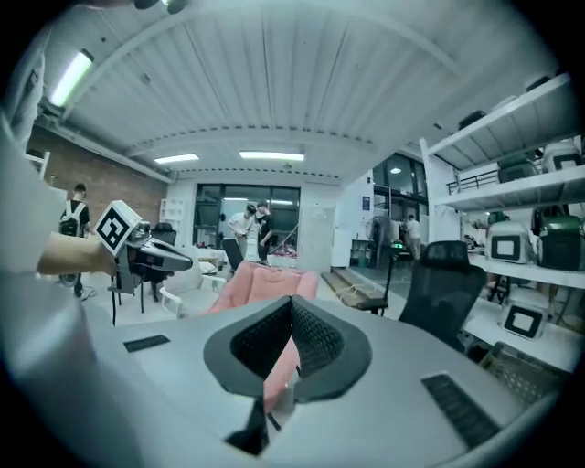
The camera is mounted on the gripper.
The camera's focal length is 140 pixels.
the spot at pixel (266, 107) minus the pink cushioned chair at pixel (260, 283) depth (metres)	0.61
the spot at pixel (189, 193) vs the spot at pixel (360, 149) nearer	spot at pixel (360, 149)
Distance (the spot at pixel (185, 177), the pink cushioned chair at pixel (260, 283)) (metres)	4.70
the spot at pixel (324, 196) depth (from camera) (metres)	3.94
